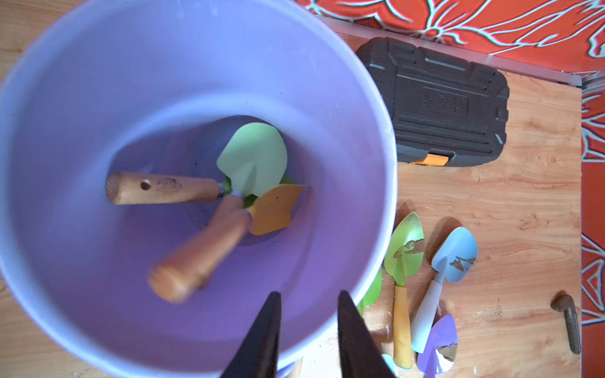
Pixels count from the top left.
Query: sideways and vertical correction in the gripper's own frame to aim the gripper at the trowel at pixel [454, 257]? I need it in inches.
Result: It's 10.0 in to the right and 7.1 in down.
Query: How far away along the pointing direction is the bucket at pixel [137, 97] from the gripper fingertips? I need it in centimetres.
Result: The bucket at pixel [137, 97]: 9.5 cm.
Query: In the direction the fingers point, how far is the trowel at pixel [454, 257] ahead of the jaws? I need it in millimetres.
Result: 205 mm along the approach axis.
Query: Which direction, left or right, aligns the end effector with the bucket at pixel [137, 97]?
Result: Should be left.
